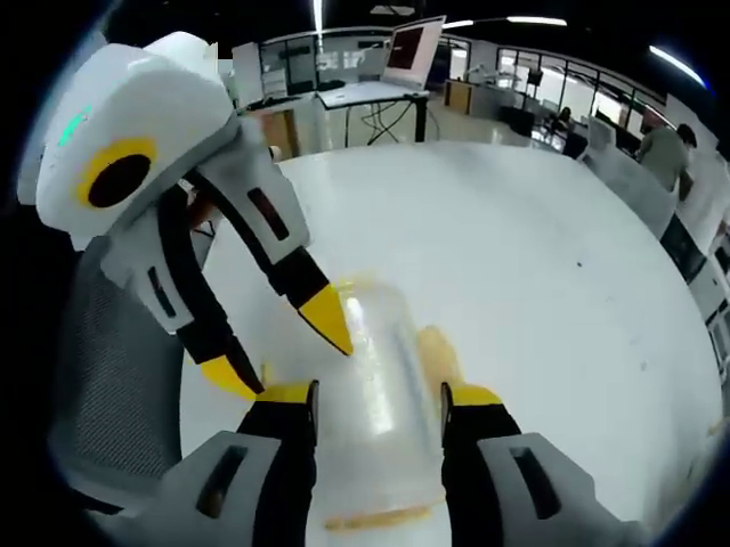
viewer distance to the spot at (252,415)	3 in
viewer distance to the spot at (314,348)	9 in
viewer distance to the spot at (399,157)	20 in
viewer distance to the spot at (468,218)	14 in
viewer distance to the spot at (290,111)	60 in
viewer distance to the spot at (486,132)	122 in
